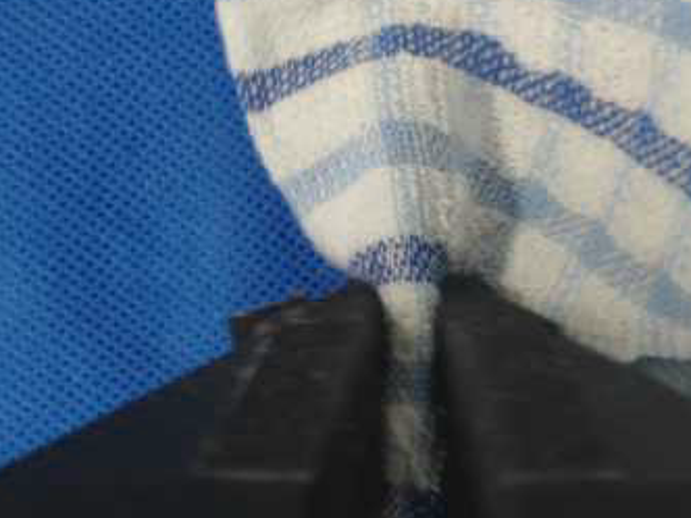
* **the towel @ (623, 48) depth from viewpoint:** 6.2 in
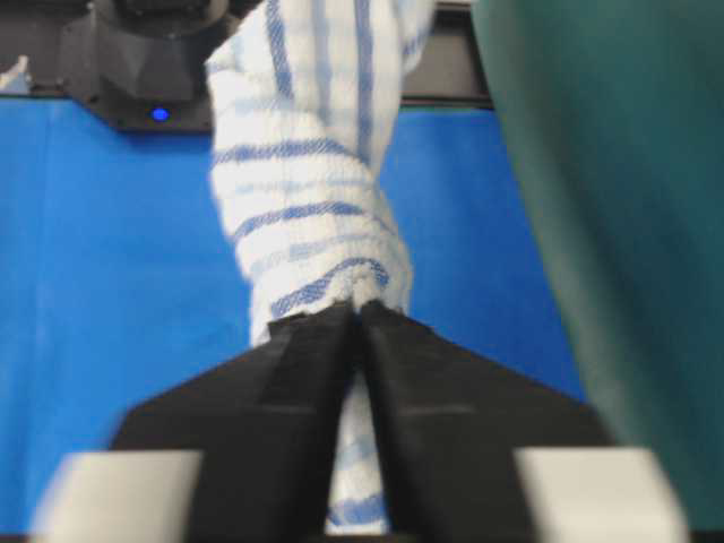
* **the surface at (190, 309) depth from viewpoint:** 22.4 in
